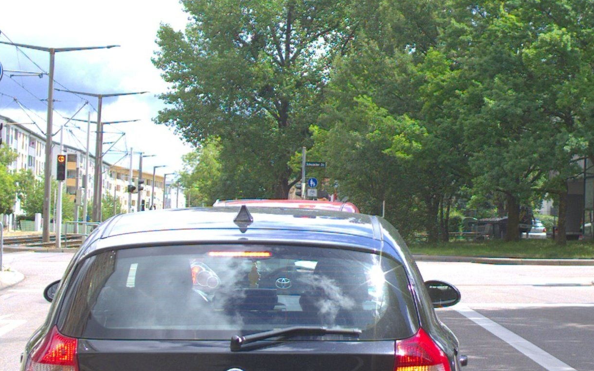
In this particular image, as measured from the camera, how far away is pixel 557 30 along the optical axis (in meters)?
60.2

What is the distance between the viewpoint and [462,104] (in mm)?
63987

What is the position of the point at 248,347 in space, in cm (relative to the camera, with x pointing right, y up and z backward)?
(-16, -52, -538)

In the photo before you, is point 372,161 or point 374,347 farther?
point 372,161

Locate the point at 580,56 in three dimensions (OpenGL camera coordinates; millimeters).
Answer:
(9648, 4367, -56447)

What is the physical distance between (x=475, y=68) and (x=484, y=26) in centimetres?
789

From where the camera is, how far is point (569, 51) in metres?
56.9

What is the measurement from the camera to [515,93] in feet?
185

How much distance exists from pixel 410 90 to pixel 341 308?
6603cm

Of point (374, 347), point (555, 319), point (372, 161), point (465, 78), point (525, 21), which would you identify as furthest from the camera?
point (372, 161)

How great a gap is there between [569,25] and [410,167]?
14022 millimetres

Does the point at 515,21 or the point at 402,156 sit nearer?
the point at 515,21

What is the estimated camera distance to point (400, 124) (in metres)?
64.7

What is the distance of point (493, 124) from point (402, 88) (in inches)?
527

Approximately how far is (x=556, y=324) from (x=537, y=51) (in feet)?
132

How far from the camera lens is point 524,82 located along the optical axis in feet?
189

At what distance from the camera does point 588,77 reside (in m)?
62.4

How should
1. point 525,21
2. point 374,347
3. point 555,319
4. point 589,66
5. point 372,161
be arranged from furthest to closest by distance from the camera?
point 372,161, point 525,21, point 589,66, point 555,319, point 374,347

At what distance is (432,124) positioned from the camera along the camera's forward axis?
6467 cm

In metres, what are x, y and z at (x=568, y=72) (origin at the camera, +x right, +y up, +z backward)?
(9.18, 3.81, -56.03)

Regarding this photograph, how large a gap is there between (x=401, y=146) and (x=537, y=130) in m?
6.92

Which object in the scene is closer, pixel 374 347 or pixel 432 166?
pixel 374 347

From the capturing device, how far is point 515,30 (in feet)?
197
